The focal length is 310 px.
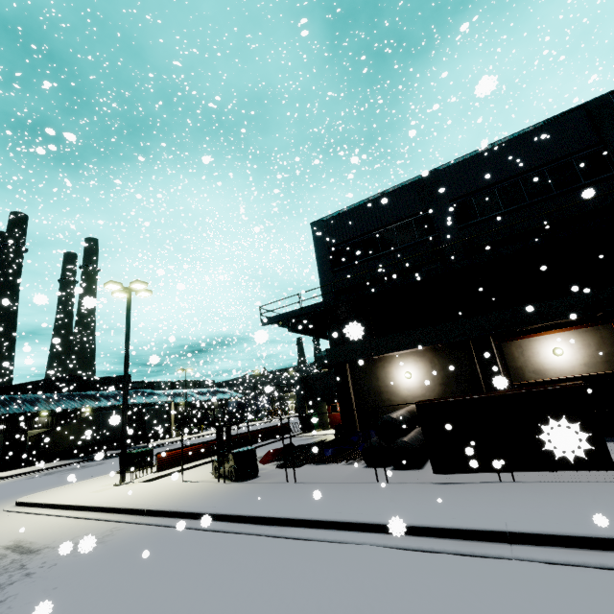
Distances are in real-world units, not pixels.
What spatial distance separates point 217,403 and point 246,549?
7040cm

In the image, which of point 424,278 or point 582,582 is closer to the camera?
point 582,582

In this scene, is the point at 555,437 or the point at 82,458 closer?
the point at 555,437

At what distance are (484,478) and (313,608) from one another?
6.49 metres

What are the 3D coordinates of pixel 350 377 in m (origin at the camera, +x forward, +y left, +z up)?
(19.06, -2.71, -4.38)

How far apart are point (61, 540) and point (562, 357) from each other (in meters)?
20.0

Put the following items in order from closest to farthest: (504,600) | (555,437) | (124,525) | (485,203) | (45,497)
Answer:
(555,437), (504,600), (124,525), (45,497), (485,203)

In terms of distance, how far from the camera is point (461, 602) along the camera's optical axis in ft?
13.5

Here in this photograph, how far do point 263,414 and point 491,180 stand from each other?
6887 cm

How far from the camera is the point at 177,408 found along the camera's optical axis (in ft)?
205

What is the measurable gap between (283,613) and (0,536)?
11459 mm

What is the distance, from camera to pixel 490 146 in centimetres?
1741

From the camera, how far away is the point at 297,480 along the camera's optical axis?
1133 centimetres

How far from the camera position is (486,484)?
762 centimetres

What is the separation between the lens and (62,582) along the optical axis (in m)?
6.23

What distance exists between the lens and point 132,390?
162ft

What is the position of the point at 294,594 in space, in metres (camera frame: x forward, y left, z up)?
(4.79, 0.20, -4.48)

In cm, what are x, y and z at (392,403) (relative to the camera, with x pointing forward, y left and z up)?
(1753, -490, -551)

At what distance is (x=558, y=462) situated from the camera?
23.8ft

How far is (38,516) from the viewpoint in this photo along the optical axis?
11.8 meters

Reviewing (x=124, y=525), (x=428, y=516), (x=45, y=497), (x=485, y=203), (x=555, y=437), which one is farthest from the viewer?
(x=485, y=203)

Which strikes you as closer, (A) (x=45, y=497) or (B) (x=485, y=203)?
(A) (x=45, y=497)

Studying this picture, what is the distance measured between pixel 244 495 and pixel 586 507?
336 inches
